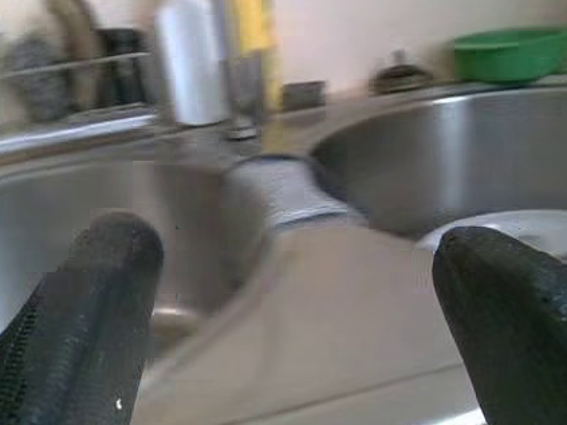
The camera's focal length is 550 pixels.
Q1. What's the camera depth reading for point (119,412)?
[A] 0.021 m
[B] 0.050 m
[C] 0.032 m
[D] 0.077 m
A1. [D]

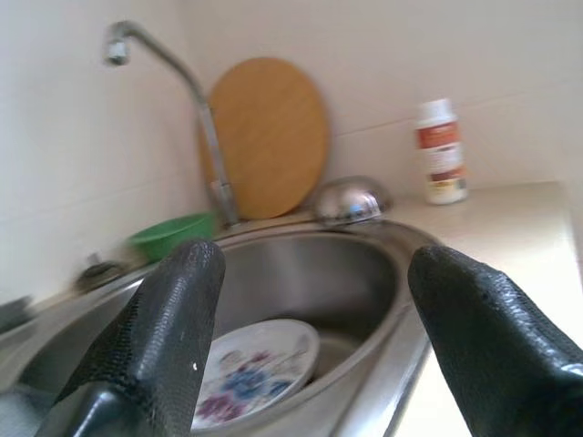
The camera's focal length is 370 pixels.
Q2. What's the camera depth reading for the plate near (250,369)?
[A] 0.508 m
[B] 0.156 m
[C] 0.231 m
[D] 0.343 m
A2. [A]

